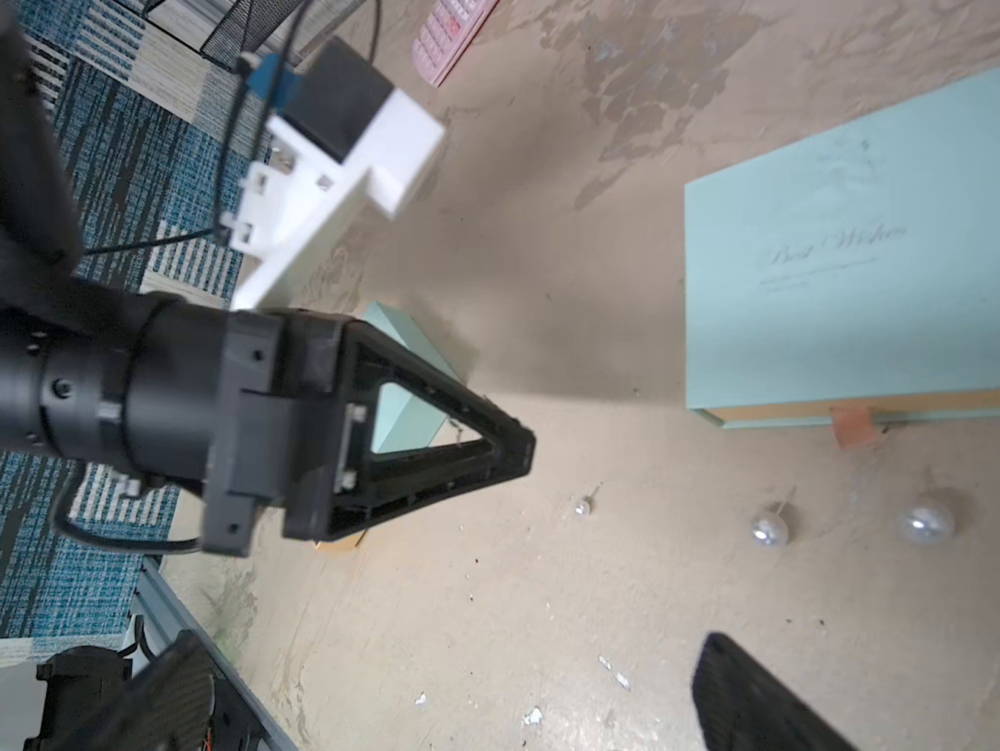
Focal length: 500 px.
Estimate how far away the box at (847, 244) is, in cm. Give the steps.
Actual size ≈ 9.7 cm
Opposite edges: (826, 132), (881, 419)
Apparent size = √((881 - 826)² + (419 - 132)²) = 292 px
Depth = focal length · actual size / apparent size = 500 · 9.7 / 292 = 16.6 cm
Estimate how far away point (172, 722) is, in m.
0.084
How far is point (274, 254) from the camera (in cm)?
16.4
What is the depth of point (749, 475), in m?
0.204
